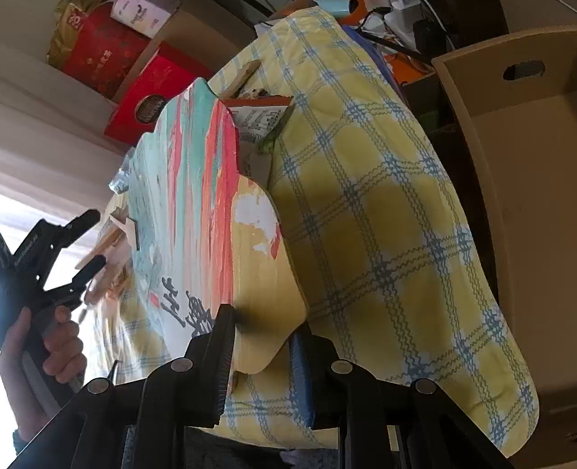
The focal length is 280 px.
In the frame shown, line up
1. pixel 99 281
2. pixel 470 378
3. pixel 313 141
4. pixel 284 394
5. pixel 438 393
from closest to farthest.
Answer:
pixel 438 393
pixel 470 378
pixel 284 394
pixel 313 141
pixel 99 281

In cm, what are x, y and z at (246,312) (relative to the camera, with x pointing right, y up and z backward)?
(-1.8, -3.5, -12.0)

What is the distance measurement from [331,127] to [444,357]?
144 millimetres

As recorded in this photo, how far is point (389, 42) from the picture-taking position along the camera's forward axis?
1.285 ft

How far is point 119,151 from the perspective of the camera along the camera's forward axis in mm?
647

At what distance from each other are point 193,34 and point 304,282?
70.1 centimetres

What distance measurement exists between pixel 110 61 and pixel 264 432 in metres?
0.875

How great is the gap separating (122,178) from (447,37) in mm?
489

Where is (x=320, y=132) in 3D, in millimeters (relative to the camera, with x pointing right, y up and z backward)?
(22, 67, -175)

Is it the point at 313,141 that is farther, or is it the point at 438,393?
the point at 313,141

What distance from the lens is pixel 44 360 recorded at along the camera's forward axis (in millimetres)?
156

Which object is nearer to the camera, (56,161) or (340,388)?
(340,388)

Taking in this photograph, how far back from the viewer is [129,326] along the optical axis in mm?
278

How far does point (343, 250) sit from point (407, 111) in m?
0.103

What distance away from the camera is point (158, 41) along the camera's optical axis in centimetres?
53.0

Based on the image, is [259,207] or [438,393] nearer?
[438,393]

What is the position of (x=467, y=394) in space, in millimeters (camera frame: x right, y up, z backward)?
(83, -70, -91)

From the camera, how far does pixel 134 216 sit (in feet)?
0.787

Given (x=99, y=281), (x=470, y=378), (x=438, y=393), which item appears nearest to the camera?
(x=438, y=393)

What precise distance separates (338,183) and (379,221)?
0.036 metres

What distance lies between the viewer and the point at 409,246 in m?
0.122

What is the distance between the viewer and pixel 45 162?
1.580 feet

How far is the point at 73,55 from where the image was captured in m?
0.487
